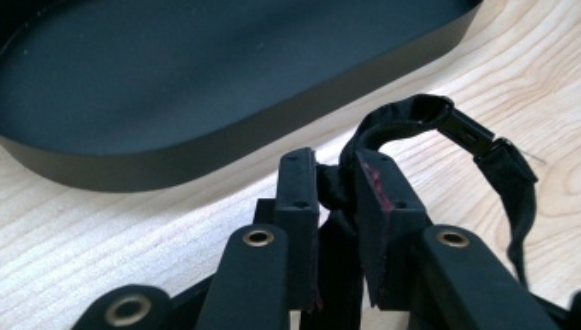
Of the point at (566, 17) and the point at (17, 185), the one sitting further away is the point at (566, 17).
The distance from the camera to the point at (204, 7) is 22 centimetres.
Ranking the point at (440, 253) and the point at (347, 170) by depth, the farther comes out as the point at (347, 170).
Looking through the camera, the point at (518, 238) is about 15 centimetres away.
Measured from the camera, the point at (105, 236) is 15 centimetres away.
The distance of the point at (566, 17) from the point at (17, 185) is about 33 centimetres.
As the crow flies, the point at (347, 170) to the point at (105, 236) is 10 centimetres.
